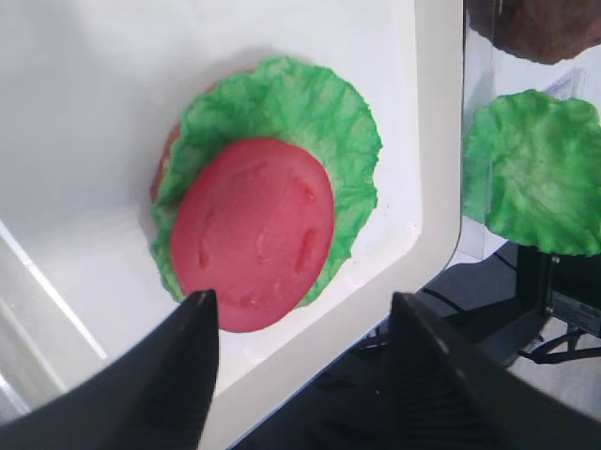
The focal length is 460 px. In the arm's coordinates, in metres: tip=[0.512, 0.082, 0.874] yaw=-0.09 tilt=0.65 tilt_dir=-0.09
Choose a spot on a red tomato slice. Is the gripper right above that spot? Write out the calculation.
Red tomato slice: at (254, 230)
Where the gripper would land: (205, 236)
Offset right in the picture ≈ 0.017 m
Offset up in the picture ≈ 0.000 m
Picture right, in the arm's axes = (cos(yaw), sin(yaw)) = (cos(-0.09), sin(-0.09)) = (0.996, -0.090)
Picture up, in the arm's axes = (-sin(yaw), cos(yaw)) = (0.090, 0.996)
Move = offset right × picture right + offset up × picture up = 0.017 × (0.996, -0.090) + 0.000 × (0.090, 0.996) = (0.017, -0.002) m
New position = tip + move = (0.512, 0.082) + (0.017, -0.002) = (0.529, 0.080) m
Length of the move = √(0.017² + (-0.002)²) = 0.017 m
Lined up (within 0.02 m)? 0.017 < 0.02, so yes
